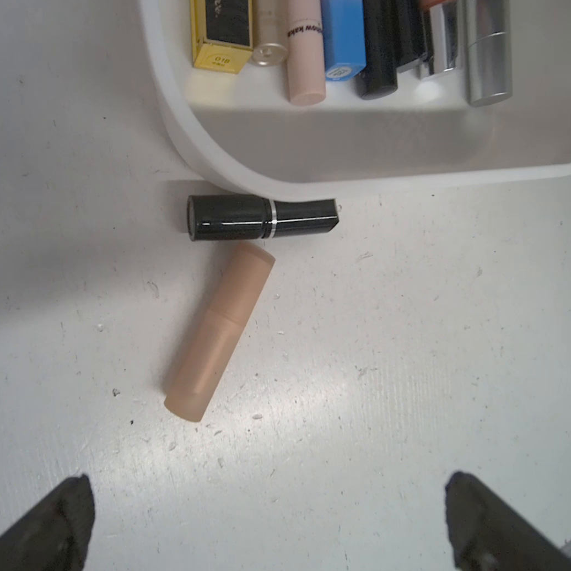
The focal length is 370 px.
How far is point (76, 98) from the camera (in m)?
0.170
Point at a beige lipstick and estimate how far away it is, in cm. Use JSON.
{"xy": [220, 331], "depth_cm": 18.7}
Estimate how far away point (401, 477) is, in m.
0.254
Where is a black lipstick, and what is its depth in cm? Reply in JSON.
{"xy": [262, 215], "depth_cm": 18.2}
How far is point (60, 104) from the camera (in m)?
0.168
